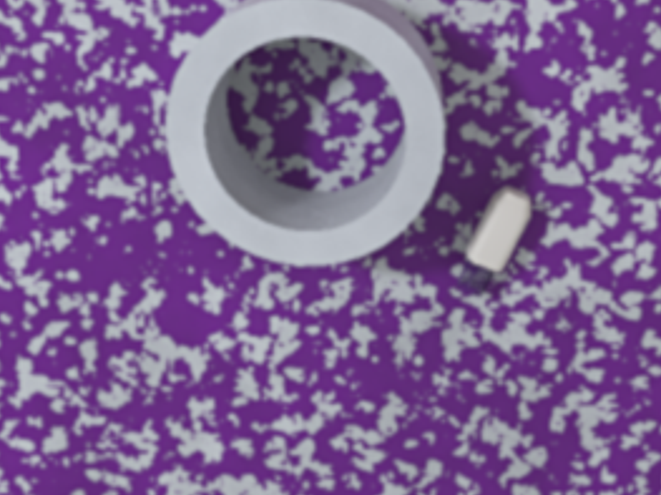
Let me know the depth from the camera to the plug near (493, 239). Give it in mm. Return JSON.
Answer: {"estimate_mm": 448}
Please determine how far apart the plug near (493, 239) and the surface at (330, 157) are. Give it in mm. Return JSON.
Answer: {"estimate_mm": 78}
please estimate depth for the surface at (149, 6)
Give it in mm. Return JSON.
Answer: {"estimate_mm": 438}
